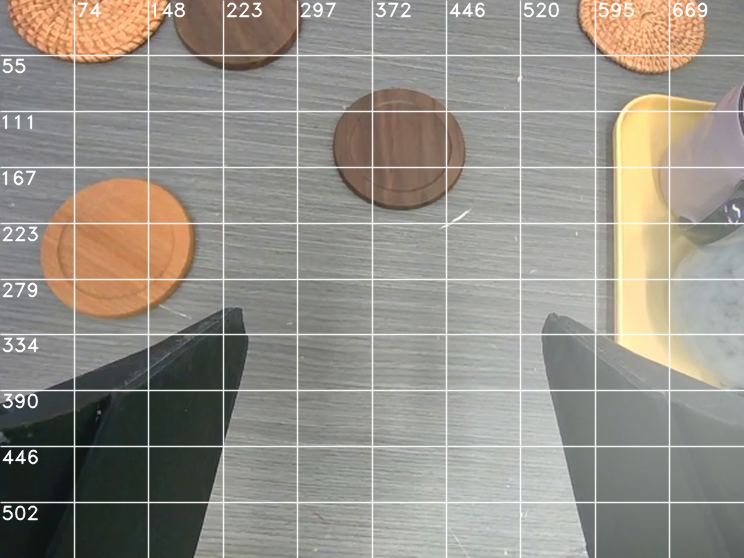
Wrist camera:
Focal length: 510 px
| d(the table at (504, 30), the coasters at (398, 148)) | 13.4cm |
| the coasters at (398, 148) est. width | 8.9cm |
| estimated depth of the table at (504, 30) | 38.3cm |
